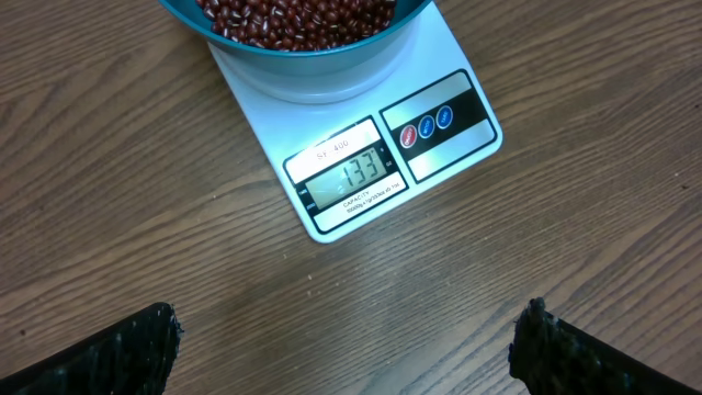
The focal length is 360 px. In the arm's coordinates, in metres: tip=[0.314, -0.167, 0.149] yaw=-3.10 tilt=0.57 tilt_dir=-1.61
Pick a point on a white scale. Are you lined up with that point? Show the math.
White scale: at (369, 131)
Going straight down, the gripper lands at: (339, 272)
Offset right in the image ≈ 0.018 m
Offset up in the image ≈ 0.094 m
Image right, in the arm's axes = (cos(yaw), sin(yaw)) = (cos(-3.10), sin(-3.10)) = (-0.999, -0.042)
Image up, in the arm's axes = (-sin(yaw), cos(yaw)) = (0.042, -0.999)
Move = offset right · image right + offset up · image up = 0.018 · (-0.999, -0.042) + 0.094 · (0.042, -0.999) = (-0.014, -0.095) m
New position = tip + move = (0.314, -0.167) + (-0.014, -0.095) = (0.300, -0.262) m
Distance to move = √((-0.014)² + (-0.095)²) = 0.096 m
Lined up (within 0.02 m)? 0.096 ≥ 0.02, so no
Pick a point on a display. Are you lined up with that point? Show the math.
Display: at (359, 170)
Going straight down, the gripper lands at: (339, 272)
Offset right in the image ≈ 0.012 m
Offset up in the image ≈ 0.069 m
Image right, in the arm's axes = (cos(yaw), sin(yaw)) = (cos(-3.10), sin(-3.10)) = (-0.999, -0.042)
Image up, in the arm's axes = (-sin(yaw), cos(yaw)) = (0.042, -0.999)
Move = offset right · image right + offset up · image up = 0.012 · (-0.999, -0.042) + 0.069 · (0.042, -0.999) = (-0.009, -0.069) m
New position = tip + move = (0.314, -0.167) + (-0.009, -0.069) = (0.305, -0.236) m
Distance to move = √((-0.009)² + (-0.069)²) = 0.070 m
Lined up (within 0.02 m)? 0.070 ≥ 0.02, so no
